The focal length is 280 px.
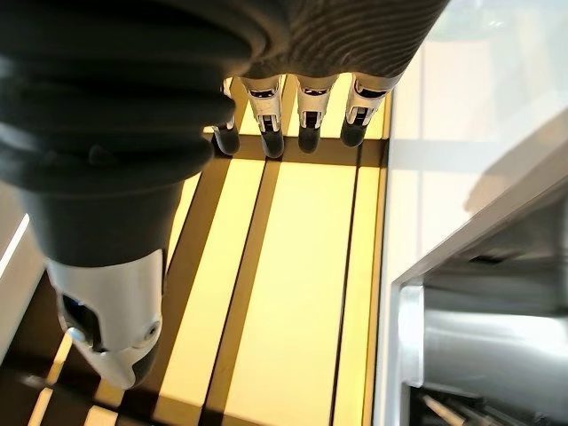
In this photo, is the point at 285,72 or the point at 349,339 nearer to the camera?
the point at 285,72

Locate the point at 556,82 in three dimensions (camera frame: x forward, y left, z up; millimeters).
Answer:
(129, -134, 68)

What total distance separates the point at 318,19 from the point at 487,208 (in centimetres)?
18.4

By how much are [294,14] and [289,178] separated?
702mm

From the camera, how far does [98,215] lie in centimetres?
5.6

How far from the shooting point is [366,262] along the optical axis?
641mm

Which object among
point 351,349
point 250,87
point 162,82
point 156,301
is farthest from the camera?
point 351,349

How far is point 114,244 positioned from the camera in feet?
0.198

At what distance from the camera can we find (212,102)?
0.062m

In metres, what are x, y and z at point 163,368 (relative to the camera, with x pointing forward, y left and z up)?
(0.659, 0.253, -0.331)

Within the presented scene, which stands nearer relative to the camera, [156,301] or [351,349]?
[156,301]

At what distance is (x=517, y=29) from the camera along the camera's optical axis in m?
0.165

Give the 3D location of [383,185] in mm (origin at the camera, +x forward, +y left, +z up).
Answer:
(680, -272, 103)

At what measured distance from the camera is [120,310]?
69 mm

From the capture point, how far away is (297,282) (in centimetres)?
65.9

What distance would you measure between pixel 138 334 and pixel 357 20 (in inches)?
3.93

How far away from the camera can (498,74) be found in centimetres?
18.8

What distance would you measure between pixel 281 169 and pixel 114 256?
73.6cm

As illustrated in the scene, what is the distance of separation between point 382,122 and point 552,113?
641mm

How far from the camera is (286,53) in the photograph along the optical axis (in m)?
0.081

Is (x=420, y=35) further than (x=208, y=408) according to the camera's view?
No

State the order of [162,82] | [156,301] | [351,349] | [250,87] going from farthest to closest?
[351,349] > [250,87] > [156,301] > [162,82]

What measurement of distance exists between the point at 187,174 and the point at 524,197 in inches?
7.35
